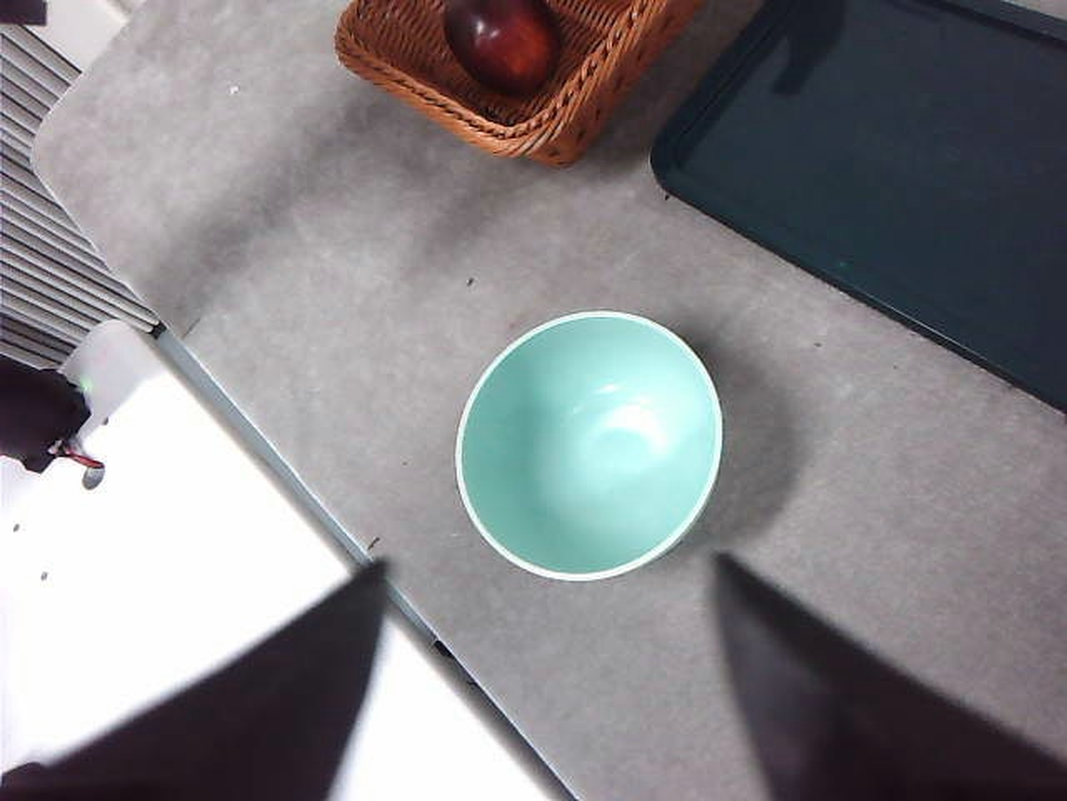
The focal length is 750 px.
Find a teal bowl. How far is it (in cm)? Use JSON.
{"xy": [589, 443], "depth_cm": 37.4}
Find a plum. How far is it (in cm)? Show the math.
Position in the image: (500, 42)
Opposite edges: (452, 50), (561, 50)
Span in pixels = 561 - 452 = 109 px
Real span ~ 6.3 cm
Depth = focal length * real span / span in pixels = 750 * 6.3 / 109 = 43.3 cm
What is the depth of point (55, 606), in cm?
47.7
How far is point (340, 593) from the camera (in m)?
0.107
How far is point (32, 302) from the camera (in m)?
1.374
